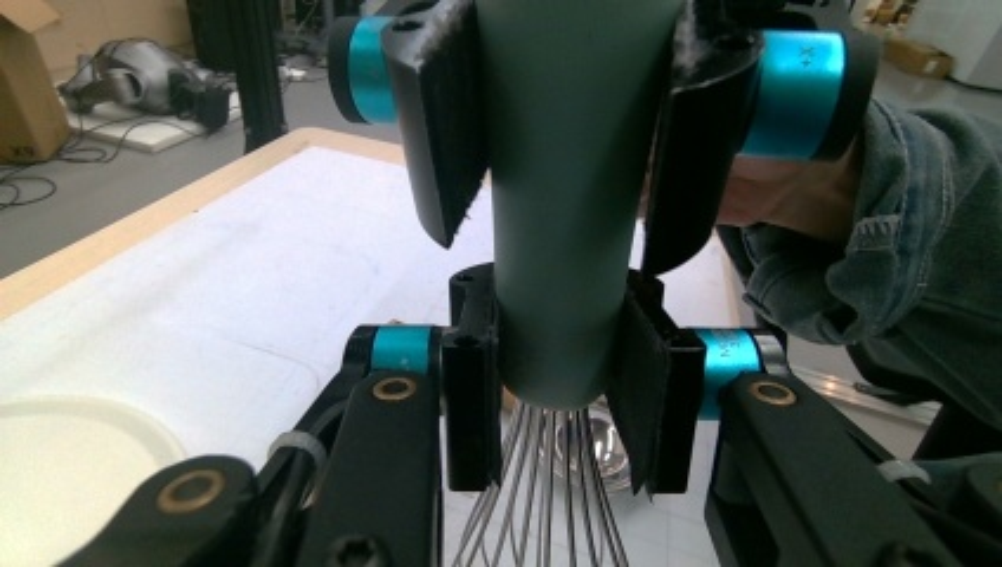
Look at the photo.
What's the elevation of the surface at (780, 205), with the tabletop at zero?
around 7.2 inches
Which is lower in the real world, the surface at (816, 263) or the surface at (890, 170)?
the surface at (816, 263)
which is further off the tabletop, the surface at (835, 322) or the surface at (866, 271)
the surface at (866, 271)
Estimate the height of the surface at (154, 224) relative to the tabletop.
around 0.0 inches
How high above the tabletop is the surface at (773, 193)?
around 7.4 inches
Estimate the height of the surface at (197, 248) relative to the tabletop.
around 0.0 inches
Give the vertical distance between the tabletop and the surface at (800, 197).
around 7.3 inches
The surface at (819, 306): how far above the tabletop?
around 5.4 inches
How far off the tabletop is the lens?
around 10.3 inches
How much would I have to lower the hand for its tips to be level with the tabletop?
around 7.5 inches
